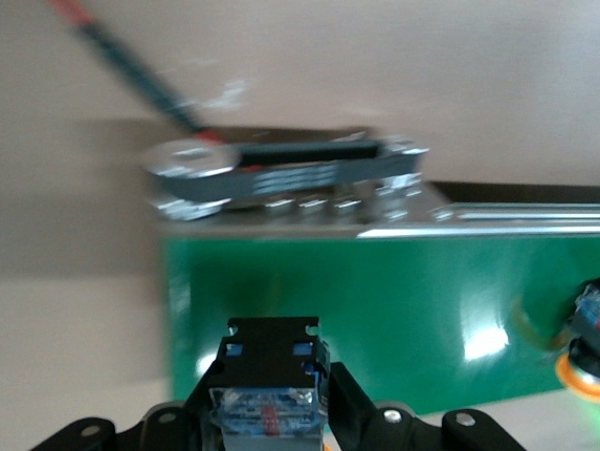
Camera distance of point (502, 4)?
~202 millimetres
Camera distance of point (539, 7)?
~208 millimetres
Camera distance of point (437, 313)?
~214 millimetres
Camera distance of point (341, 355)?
~212 millimetres
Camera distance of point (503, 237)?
~197 millimetres
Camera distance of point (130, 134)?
~191 millimetres
